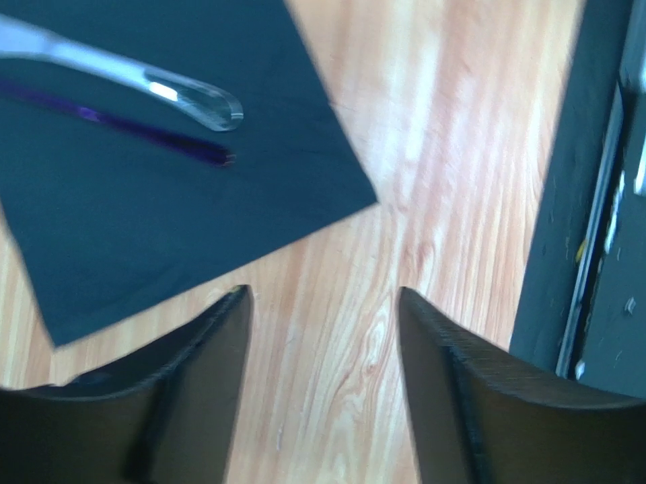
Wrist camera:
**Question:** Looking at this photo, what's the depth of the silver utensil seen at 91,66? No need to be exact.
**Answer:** 10 in

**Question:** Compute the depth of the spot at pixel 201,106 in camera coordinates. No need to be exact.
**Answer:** 10 in

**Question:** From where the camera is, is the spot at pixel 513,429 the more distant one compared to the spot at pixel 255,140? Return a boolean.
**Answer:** false

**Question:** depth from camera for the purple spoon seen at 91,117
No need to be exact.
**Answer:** 10 in

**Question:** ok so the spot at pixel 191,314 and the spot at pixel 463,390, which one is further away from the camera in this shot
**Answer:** the spot at pixel 191,314

